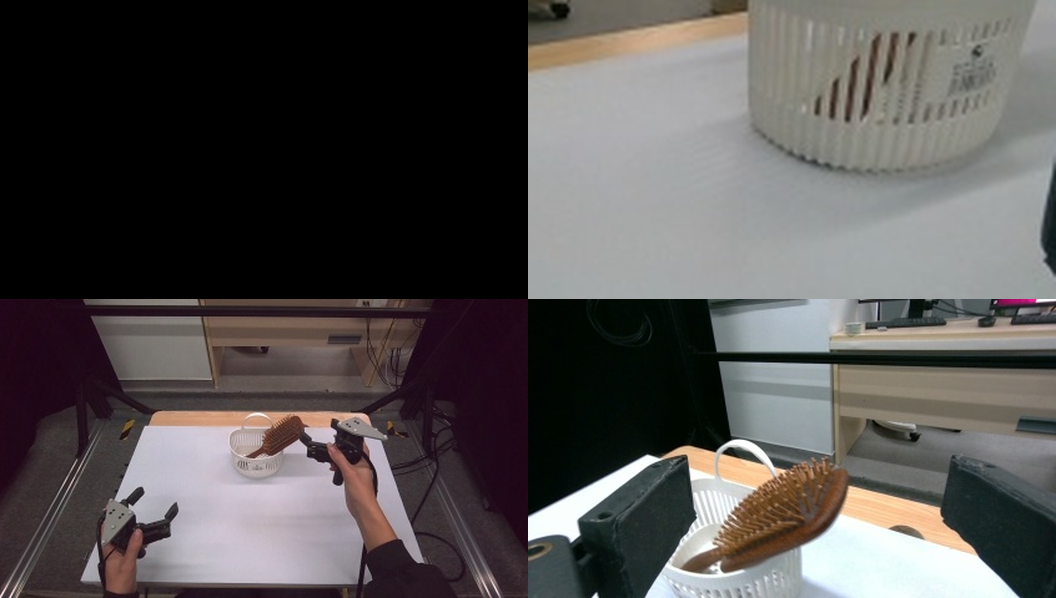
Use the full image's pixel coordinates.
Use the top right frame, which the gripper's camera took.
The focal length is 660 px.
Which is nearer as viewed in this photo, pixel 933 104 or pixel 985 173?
pixel 933 104

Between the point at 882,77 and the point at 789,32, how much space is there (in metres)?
0.050

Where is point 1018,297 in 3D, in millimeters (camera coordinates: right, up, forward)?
(88, -58, 292)

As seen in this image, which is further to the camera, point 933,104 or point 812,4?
point 933,104

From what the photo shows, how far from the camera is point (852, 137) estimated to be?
34.7 cm

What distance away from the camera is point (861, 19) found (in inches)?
12.27

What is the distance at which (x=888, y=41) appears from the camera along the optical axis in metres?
0.317

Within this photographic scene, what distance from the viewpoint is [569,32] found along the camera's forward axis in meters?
1.995

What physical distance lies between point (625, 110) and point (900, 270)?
192 millimetres

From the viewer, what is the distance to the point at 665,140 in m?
0.371

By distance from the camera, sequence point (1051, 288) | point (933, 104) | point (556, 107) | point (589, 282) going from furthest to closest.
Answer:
point (556, 107)
point (933, 104)
point (1051, 288)
point (589, 282)

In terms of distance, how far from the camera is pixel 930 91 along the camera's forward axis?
0.335 m

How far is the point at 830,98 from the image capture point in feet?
1.114

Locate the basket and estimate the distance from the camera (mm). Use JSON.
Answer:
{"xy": [861, 91], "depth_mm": 332}

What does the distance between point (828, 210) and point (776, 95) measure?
68 millimetres

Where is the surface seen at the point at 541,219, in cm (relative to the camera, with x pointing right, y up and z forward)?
(-11.9, -3.4, 29.9)

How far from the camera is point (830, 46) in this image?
32.5 centimetres

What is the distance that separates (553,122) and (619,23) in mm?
1806
